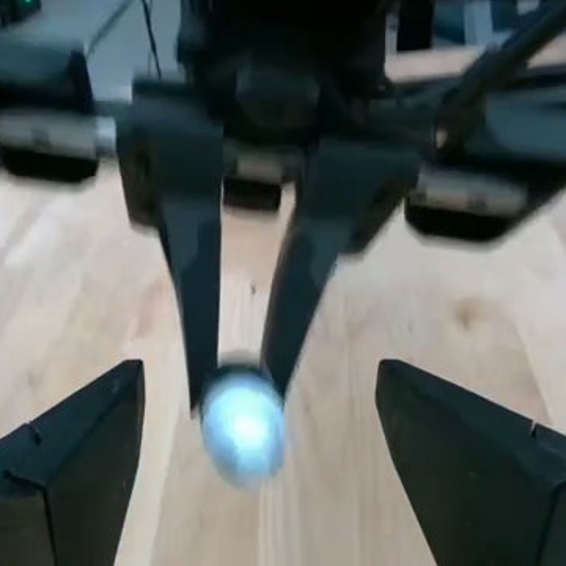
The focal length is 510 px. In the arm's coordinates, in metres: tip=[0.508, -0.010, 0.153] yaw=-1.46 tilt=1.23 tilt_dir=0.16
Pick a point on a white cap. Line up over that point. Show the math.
White cap: at (241, 423)
Going straight down, the gripper lands at: (262, 392)
Error right in the picture ≈ -0.005 m
Error up in the picture ≈ -0.009 m
Picture right, in the arm's axes = (cos(yaw), sin(yaw)) = (cos(-1.46), sin(-1.46)) = (0.111, -0.994)
Picture up, in the arm's axes = (-sin(yaw), cos(yaw)) = (0.994, 0.111)
Move = error right * picture right + error up * picture up = -0.005 * (0.111, -0.994) + (-0.009) * (0.994, 0.111) = (-0.010, 0.004) m
Goal = tip + move = (0.508, -0.010) + (-0.010, 0.004) = (0.498, -0.006) m
Length of the move = sqrt((-0.010)^2 + 0.004^2) = 0.011 m
Lined up to begin with (within 0.02 m)? 0.011 < 0.02, so yes
